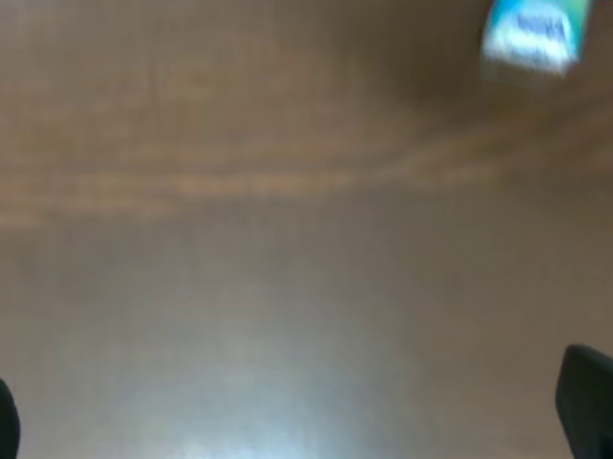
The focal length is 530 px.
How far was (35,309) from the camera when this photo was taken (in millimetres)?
366

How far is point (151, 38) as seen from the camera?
0.38 metres

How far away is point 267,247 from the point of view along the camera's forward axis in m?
0.36

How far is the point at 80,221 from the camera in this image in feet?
1.22

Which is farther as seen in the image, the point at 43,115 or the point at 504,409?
the point at 43,115

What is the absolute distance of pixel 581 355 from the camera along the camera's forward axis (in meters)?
0.09

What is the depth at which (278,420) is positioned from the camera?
1.125ft

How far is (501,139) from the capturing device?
352mm

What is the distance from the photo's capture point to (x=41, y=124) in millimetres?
382

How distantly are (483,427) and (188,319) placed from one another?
0.20 metres

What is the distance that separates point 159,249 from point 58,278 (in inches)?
3.06

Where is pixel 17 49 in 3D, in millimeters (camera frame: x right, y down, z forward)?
(-225, -140, 392)

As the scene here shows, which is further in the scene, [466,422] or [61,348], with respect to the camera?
[61,348]

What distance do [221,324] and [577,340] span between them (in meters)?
0.22

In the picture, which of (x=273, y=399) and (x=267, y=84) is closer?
(x=273, y=399)

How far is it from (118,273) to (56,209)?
68mm

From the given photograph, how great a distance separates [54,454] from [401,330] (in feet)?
0.81

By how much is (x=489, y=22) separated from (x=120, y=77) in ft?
0.85

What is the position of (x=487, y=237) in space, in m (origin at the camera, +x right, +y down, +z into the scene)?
(0.115, 0.005, 0.345)

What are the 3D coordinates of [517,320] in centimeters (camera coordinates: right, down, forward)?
(13.0, 5.6, 33.8)

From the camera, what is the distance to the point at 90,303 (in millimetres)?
363
